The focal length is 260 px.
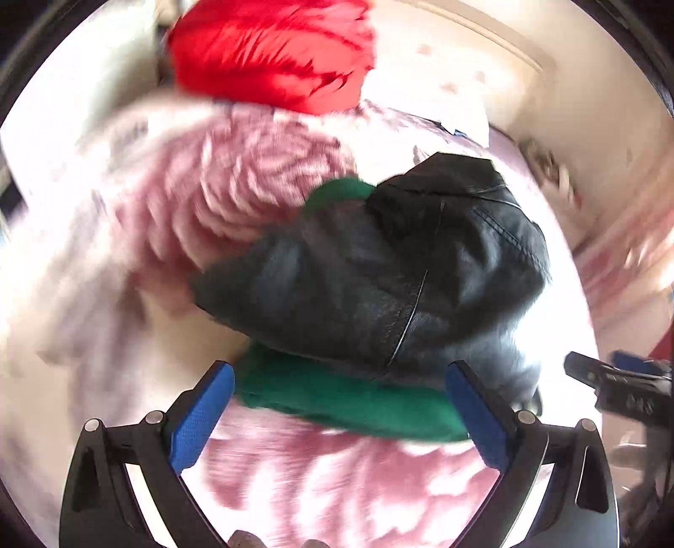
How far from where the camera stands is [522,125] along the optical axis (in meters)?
1.051

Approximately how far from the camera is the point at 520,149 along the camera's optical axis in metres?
1.168

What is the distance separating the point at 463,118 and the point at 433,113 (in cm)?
17.0

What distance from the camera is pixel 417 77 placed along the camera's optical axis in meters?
0.907

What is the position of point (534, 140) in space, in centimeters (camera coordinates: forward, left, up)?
(110.6, -126.2, 93.3)

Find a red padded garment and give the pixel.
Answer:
(274,51)

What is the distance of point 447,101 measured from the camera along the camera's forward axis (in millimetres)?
952

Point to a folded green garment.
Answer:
(350,401)

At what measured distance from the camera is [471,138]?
0.963 metres

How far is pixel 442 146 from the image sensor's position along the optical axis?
2.774 ft

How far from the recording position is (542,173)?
3.449 feet

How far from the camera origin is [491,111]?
40.51 inches

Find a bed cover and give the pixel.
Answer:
(261, 186)

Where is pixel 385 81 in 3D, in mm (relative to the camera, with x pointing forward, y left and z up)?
(906, -220, 937)

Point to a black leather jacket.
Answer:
(379, 270)
